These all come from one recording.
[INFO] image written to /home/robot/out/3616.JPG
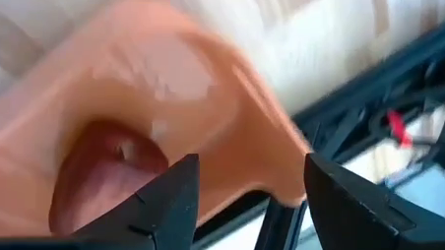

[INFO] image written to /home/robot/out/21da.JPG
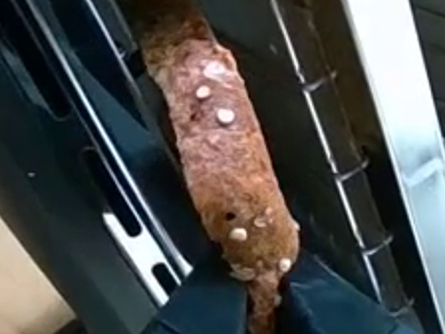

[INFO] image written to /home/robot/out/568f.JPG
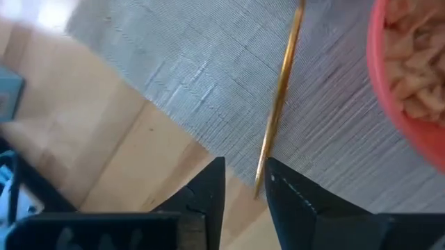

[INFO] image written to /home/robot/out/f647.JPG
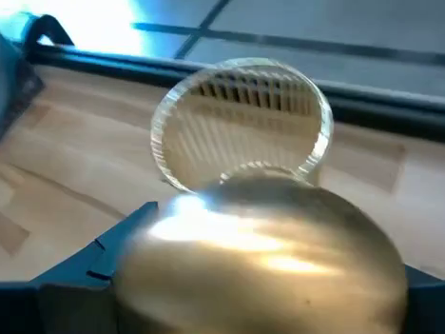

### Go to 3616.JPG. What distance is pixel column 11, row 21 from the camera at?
It's about 16.7 centimetres away.

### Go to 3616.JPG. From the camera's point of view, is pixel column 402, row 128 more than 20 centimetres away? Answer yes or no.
yes

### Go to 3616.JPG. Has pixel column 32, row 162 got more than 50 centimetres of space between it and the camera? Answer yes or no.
no

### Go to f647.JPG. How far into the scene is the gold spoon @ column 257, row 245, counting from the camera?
Somewhere near 5.9 centimetres.

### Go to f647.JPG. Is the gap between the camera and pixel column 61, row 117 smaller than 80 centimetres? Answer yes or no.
yes

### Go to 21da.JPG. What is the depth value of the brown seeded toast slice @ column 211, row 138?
The brown seeded toast slice @ column 211, row 138 sits about 9.5 centimetres away.

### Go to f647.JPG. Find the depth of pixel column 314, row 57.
It's 156.4 centimetres away.

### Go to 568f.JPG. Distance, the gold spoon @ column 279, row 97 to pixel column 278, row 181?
It comes to 10.0 centimetres.

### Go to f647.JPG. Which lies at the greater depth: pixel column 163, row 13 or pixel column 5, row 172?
Farther: pixel column 163, row 13

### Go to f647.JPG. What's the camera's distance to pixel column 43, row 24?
41.9 centimetres, roughly.

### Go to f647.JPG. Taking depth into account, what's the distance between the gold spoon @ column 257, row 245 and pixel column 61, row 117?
About 35.1 centimetres.

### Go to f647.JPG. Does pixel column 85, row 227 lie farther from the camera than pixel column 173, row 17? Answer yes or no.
no

